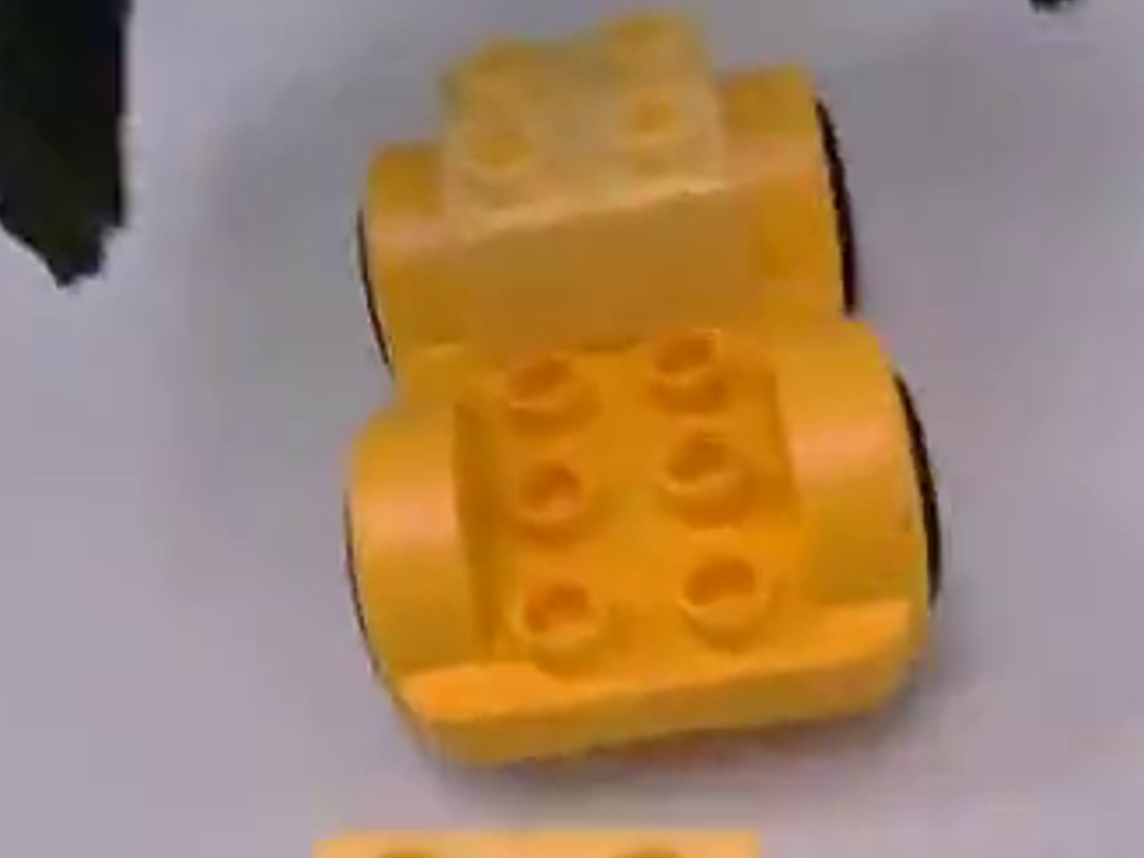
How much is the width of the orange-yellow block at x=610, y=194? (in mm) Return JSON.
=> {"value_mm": 52}
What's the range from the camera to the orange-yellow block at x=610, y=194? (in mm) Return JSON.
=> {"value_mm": 147}
